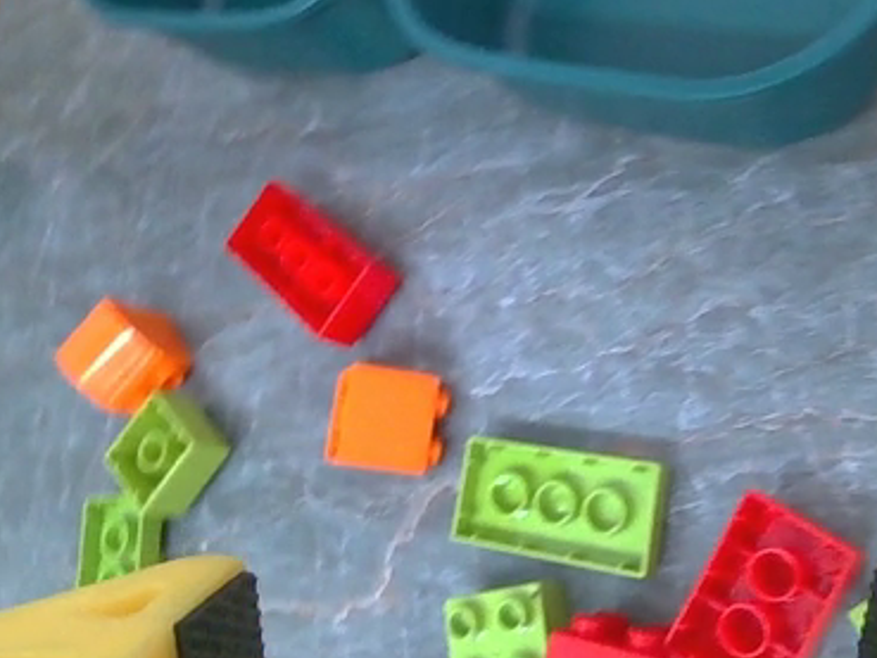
After a left-right flip of the image, is the small light green plastic brick at pixel (576, 507) to the right or left of the green square lego at pixel (169, 452)?
a. left
b. right
a.
To widen the gap between the green square lego at pixel (169, 452) and the small light green plastic brick at pixel (576, 507) by moving only the green square lego at pixel (169, 452), should it be shoved right or left in the image?
a. right
b. left
b.
